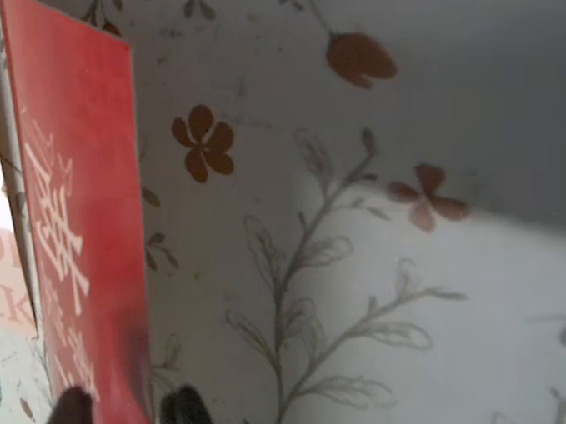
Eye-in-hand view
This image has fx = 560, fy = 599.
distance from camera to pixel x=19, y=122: 5.8 inches
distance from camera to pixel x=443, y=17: 3.7 inches
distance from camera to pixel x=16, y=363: 8.0 inches
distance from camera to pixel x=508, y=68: 3.7 inches
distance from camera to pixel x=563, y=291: 4.3 inches
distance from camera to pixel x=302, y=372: 5.6 inches
